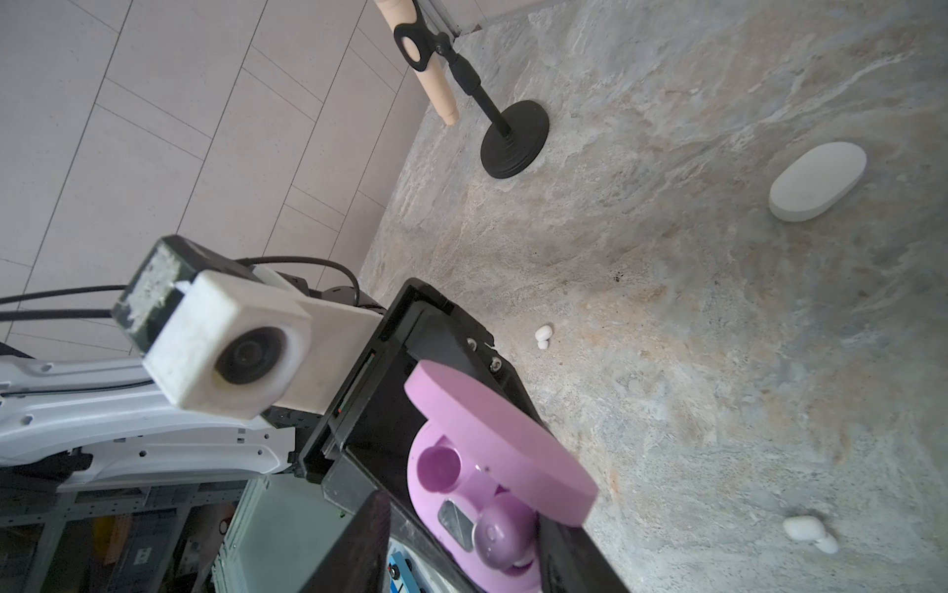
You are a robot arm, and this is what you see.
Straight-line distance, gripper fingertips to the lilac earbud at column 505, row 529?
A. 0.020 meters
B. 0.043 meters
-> A.
